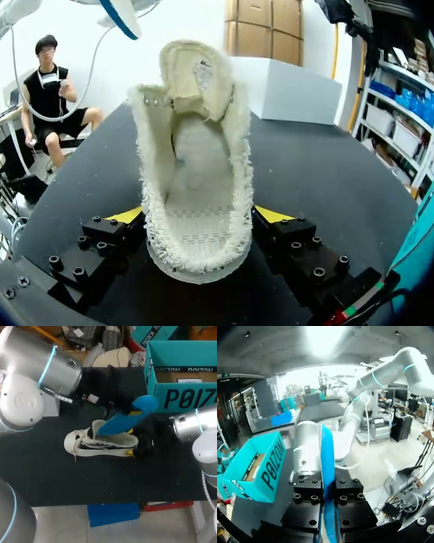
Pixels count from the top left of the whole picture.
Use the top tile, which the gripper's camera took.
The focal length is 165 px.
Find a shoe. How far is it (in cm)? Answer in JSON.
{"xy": [196, 162], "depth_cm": 16.5}
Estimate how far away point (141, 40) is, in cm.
114.0
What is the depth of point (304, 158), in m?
0.225
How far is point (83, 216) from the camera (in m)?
0.117
